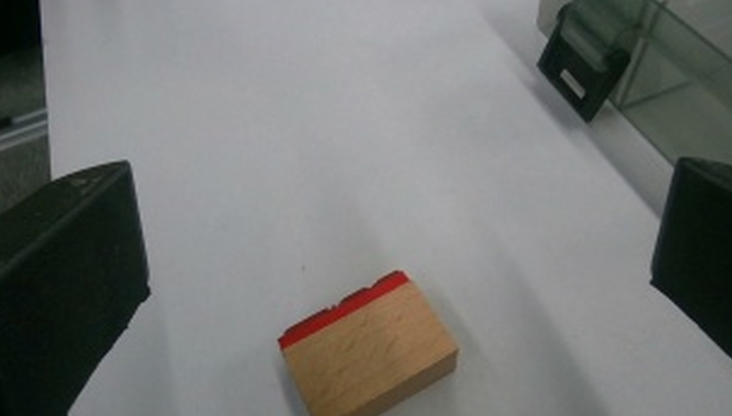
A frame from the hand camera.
The distance from the camera to the spot at (x=131, y=233) comes out to nine centimetres.
Along the camera's viewing axis, the spot at (x=68, y=255) is seven centimetres out.
Of the spot at (x=25, y=182) and the spot at (x=501, y=279), the lower depth value goes to the spot at (x=501, y=279).
In this image, the depth of the spot at (x=648, y=107) is roughly fifteen centimetres.
Ranking the spot at (x=179, y=90) and the spot at (x=399, y=172) by depth, the farther comes out as the spot at (x=179, y=90).
The 3D distance between the spot at (x=648, y=107) and the spot at (x=501, y=279) comes to seven centimetres.
The spot at (x=131, y=233) and the spot at (x=25, y=182) are one hundred twelve centimetres apart.
The 3D distance between the spot at (x=399, y=172) and the spot at (x=179, y=90) comes to nine centimetres.
